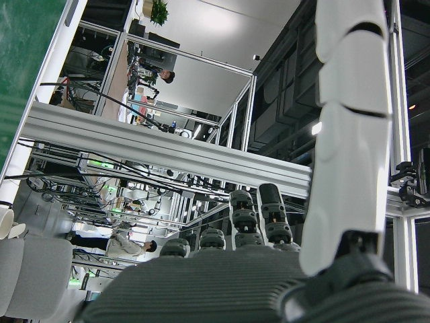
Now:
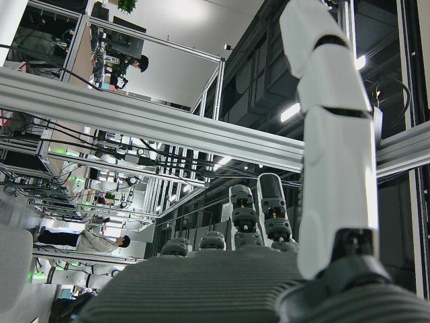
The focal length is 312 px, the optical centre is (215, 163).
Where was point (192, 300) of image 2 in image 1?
on the gripper
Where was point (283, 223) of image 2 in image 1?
on the gripper
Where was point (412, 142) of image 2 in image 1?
out of view
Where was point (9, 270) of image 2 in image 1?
[50, 278]
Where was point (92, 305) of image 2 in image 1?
on the gripper
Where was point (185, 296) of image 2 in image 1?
on the gripper
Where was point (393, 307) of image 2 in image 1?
on the gripper
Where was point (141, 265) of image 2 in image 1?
on the gripper
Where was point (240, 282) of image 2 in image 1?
on the gripper
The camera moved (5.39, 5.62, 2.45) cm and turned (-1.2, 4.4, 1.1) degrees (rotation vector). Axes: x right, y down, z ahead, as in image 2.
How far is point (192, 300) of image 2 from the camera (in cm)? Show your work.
Match in image 1: it moves with the camera, so can't triangulate
Depth ≈ 10.3 cm
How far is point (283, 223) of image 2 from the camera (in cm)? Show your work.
Match in image 1: it moves with the camera, so can't triangulate
Depth ≈ 22.1 cm
